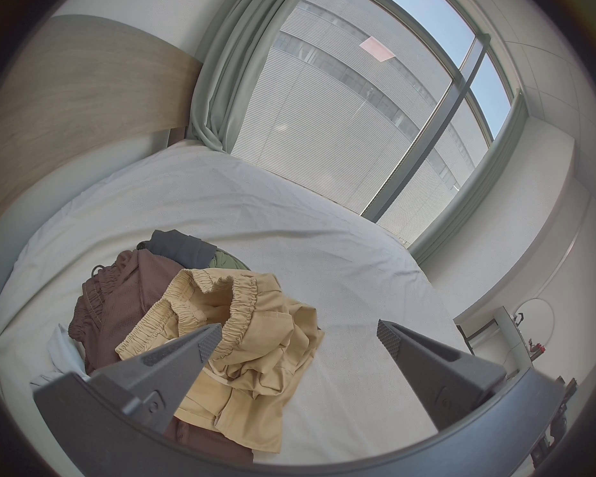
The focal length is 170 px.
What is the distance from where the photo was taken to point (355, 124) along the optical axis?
1061 millimetres

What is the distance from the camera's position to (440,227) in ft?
4.768

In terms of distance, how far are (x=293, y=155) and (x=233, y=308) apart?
4.007 ft

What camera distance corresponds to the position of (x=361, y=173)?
4.279 ft

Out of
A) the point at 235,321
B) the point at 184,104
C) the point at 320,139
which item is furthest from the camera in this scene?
the point at 320,139

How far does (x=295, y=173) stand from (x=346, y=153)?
42.6 cm

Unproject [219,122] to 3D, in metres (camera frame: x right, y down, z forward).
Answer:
(-0.459, -0.685, 0.802)

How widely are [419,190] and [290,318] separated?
1709mm

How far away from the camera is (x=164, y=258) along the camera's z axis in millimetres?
243

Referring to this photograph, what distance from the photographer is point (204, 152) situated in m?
0.786

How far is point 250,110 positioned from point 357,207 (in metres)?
1.196

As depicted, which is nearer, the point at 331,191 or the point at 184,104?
the point at 184,104

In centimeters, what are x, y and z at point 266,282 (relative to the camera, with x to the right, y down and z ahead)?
(-3.8, 5.3, 19.4)

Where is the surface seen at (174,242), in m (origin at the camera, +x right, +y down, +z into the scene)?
(-0.239, 0.006, 0.278)

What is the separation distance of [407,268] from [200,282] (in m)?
1.192

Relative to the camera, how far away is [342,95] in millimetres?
923

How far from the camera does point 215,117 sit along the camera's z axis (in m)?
0.764

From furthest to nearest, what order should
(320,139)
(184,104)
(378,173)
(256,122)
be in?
1. (378,173)
2. (320,139)
3. (256,122)
4. (184,104)

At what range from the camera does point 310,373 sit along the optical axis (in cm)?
27.0

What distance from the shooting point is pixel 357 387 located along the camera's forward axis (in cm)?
27.7

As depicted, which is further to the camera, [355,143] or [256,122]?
[355,143]

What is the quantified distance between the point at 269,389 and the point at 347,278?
17.60 inches

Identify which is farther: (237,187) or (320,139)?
(320,139)
